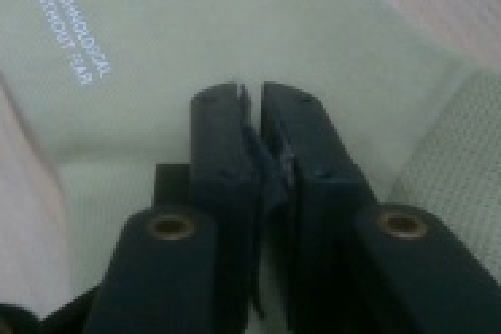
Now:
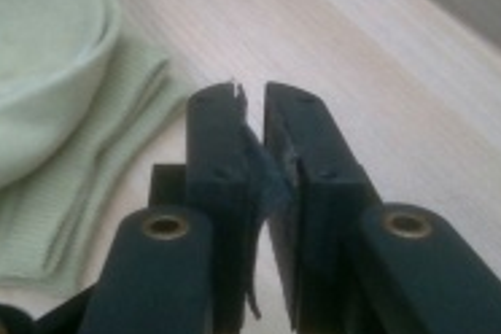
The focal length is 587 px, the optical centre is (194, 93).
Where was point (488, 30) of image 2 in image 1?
out of view
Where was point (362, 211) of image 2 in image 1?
on the gripper
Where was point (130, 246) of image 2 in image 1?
on the gripper
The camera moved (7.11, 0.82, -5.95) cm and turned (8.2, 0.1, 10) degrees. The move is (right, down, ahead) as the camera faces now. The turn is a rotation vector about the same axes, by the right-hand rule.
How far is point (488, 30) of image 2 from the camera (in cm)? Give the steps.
Same point in image 1: out of view, so can't triangulate
Depth ≈ 16.7 cm
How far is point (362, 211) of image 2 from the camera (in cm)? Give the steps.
Same point in image 1: it moves with the camera, so can't triangulate
Depth ≈ 7.3 cm
